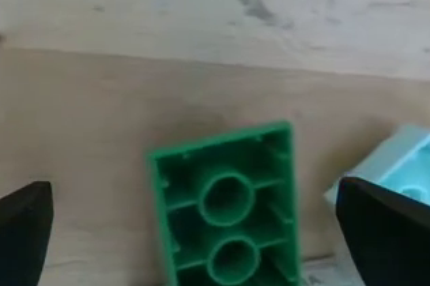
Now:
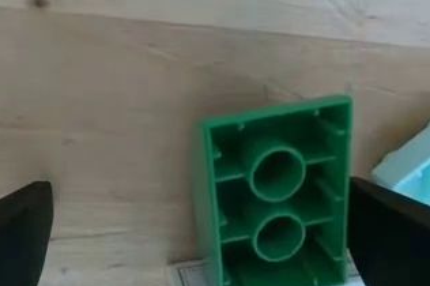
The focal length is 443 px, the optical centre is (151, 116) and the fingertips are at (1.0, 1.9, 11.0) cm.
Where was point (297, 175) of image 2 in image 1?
[246, 199]
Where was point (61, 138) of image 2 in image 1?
[20, 170]
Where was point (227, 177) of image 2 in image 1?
[179, 205]
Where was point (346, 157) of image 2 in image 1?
[291, 180]
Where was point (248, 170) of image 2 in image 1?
[198, 197]
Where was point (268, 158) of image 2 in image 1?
[217, 184]
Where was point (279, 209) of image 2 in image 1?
[231, 233]
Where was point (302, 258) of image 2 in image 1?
[258, 280]
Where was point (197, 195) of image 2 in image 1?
[153, 223]
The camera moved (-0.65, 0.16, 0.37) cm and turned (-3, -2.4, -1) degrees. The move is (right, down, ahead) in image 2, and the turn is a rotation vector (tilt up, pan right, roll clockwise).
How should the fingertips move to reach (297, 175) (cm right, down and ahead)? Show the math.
Same point in image 1: (246, 199)
Lens distortion: small
Corrected for the turn = (246, 199) rotated by (3, 2.4, 1) degrees = (263, 178)
Shift in x = 263 - 297 = -34 px
Pixels from centre = 263 - 151 = 112 px
Depth = (focal length * move right - pixels from centre * move ahead) / shift = (443 * (-0.65) - 112 * 0.37) / (-34) = (-287.95 - 41.44) / (-34) = -329.39 / (-34) = 9.7 cm
Right of the camera = (x - centre x) * depth / focal length = (297 - 151) * 9.7 / 443 = 3.2 cm
Down from the camera = (y - centre y) * depth / focal length = (175 - 116) * 9.7 / 443 = 1.3 cm
Offset = (right, down, depth) - fingertips = (3.2, 1.3, 9.7) - (1.0, 1.9, 11.0) = (2.2, -0.6, -1.3) cm
Between the fingers? maybe
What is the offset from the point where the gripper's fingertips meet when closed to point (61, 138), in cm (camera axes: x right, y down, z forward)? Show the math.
Same point in image 1: (20, 170)
Lens distortion: small
Corrected for the turn = (20, 170) rotated by (3, 2.4, 1) degrees = (40, 144)
Shift in x = 40 - 61 = -21 px
Pixels from centre = 40 - 151 = -111 px
Depth = (focal length * move right - pixels from centre * move ahead) / shift = (443 * (-0.65) - (-111) * 0.37) / (-21) = (-287.95 - (-41.07)) / (-21) = -246.88 / (-21) = 11.8 cm
Right of the camera = (x - centre x) * depth / focal length = (61 - 151) * 11.8 / 443 = -2.4 cm
Down from the camera = (y - centre y) * depth / focal length = (138 - 116) * 11.8 / 443 = 0.6 cm
Offset = (right, down, depth) - fingertips = (-2.4, 0.6, 11.8) - (1.0, 1.9, 11.0) = (-3.4, -1.3, 0.8) cm
Between the fingers? maybe
